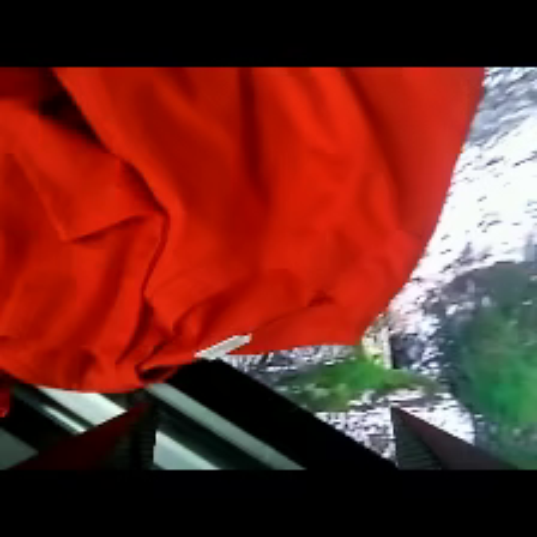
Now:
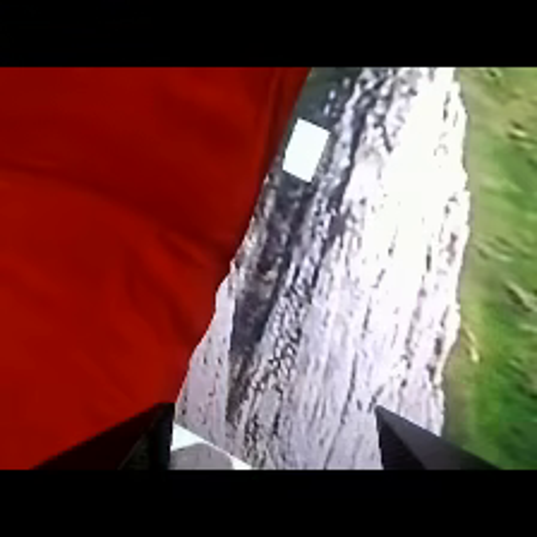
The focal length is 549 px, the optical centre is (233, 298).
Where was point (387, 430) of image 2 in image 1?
on the gripper
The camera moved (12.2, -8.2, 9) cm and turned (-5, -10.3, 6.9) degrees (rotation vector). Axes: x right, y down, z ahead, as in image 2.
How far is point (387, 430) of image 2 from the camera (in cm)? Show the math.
Same point in image 1: it moves with the camera, so can't triangulate
Depth by eye ~ 14.8 cm
